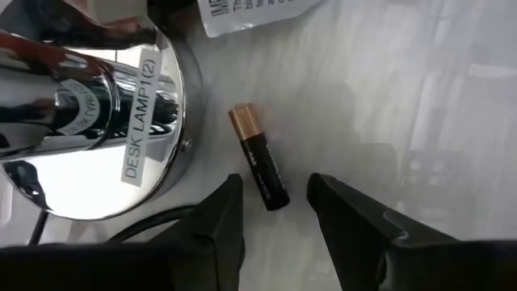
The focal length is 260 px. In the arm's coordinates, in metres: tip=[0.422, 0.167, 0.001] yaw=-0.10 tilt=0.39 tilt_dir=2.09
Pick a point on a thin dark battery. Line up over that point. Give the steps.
Thin dark battery: at (260, 168)
Where the gripper would land: (283, 189)
Error right in the image: about -0.009 m
Error up in the image: about 0.009 m
Image right, in the arm's axes = (cos(yaw), sin(yaw)) = (cos(-0.10), sin(-0.10)) = (0.995, -0.100)
Image up, in the arm's axes = (-sin(yaw), cos(yaw)) = (0.100, 0.995)
Move = error right * image right + error up * image up = -0.009 * (0.995, -0.100) + 0.009 * (0.100, 0.995) = (-0.008, 0.010) m
Target = tip + move = (0.422, 0.167) + (-0.008, 0.010) = (0.414, 0.177) m
Distance to move = sqrt((-0.008)^2 + 0.010^2) = 0.013 m
Lined up to begin with (within 0.02 m)? 0.013 < 0.02, so yes
